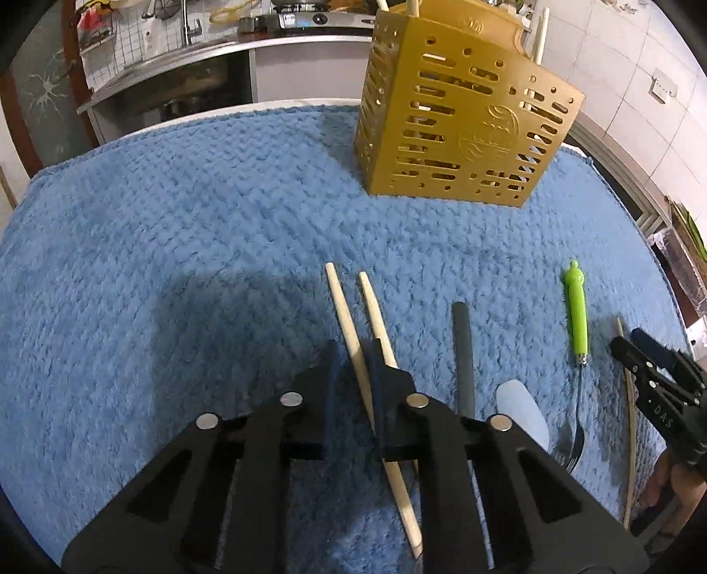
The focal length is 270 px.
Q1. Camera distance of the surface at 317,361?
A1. The range from the camera to the surface at 317,361 is 124 millimeters.

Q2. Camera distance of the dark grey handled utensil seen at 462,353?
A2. The range from the camera to the dark grey handled utensil seen at 462,353 is 133 millimeters.

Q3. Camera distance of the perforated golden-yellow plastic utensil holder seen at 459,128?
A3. The range from the camera to the perforated golden-yellow plastic utensil holder seen at 459,128 is 145 millimeters.

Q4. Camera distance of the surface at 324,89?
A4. The range from the camera to the surface at 324,89 is 873 millimeters.

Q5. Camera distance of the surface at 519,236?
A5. The range from the camera to the surface at 519,236 is 191 millimeters.

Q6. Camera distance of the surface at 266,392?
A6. The range from the camera to the surface at 266,392 is 113 millimeters.

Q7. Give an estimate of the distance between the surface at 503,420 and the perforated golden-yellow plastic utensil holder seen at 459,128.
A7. The straight-line distance between the surface at 503,420 and the perforated golden-yellow plastic utensil holder seen at 459,128 is 163 millimeters.

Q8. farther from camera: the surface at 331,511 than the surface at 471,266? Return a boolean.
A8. False

